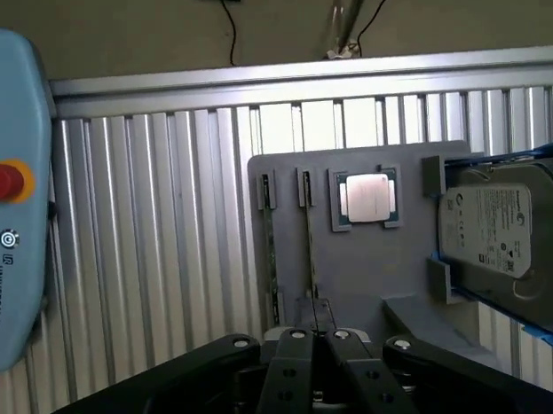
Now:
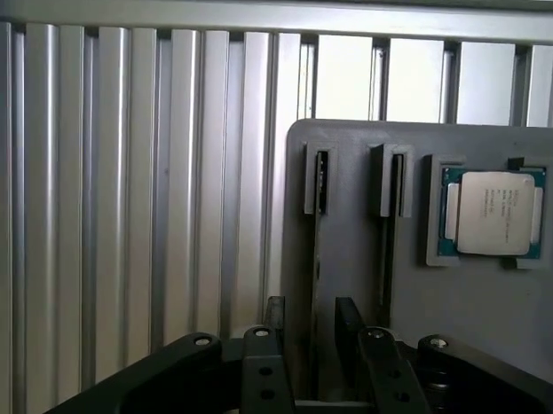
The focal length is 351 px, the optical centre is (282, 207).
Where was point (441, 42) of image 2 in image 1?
[331, 101]
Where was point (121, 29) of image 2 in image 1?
[145, 115]
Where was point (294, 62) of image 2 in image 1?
[246, 123]
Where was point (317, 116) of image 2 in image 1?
[264, 152]
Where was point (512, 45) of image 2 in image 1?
[372, 98]
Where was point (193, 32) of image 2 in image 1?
[187, 112]
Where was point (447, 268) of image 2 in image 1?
[349, 232]
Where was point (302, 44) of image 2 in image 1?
[251, 110]
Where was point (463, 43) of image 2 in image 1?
[344, 100]
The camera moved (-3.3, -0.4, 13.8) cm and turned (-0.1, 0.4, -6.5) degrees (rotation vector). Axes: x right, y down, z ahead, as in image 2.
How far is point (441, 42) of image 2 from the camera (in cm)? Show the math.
In image 1: (331, 101)
Lens distortion: small
Corrected for the turn = (331, 101) rotated by (0.1, -0.4, 6.5) degrees = (340, 107)
Shift in x = 340 - 441 = -101 px
Pixels from centre = 340 - 282 = 58 px
Depth = (focal length · move right - pixels from centre · move ahead) / shift = (351 · (-3.3) - 58 · 13.8) / (-101) = (-1158.3 - 800.4) / (-101) = -1958.7 / (-101) = 19.4 cm
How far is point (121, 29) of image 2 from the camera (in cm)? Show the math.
In image 1: (145, 115)
Lens distortion: small
Corrected for the turn = (145, 115) rotated by (0.1, -0.4, 6.5) degrees = (153, 99)
Shift in y = 99 - 29 = 70 px
Pixels from centre = 99 - 207 = -108 px
Depth = (focal length · move down - pixels from centre · move ahead) / shift = (351 · (-0.4) - (-108) · 13.8) / 70 = (-140.4 - (-1490.4)) / 70 = 1350 / 70 = 19.3 cm
